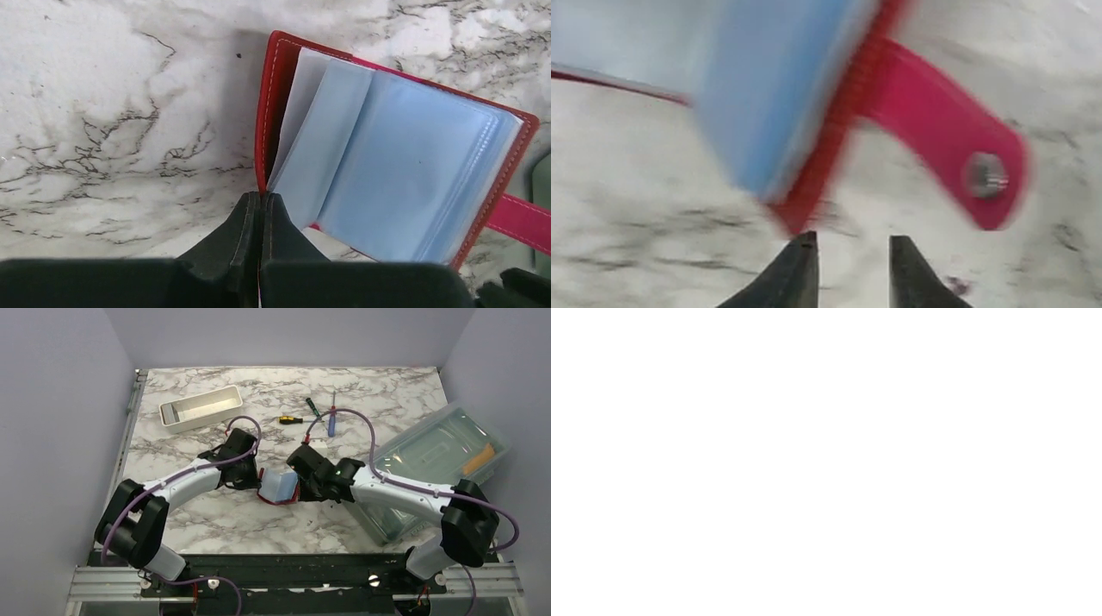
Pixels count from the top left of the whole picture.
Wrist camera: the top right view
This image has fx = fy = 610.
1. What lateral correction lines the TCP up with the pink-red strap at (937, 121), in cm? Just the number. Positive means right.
2.0
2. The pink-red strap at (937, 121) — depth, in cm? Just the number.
14.5
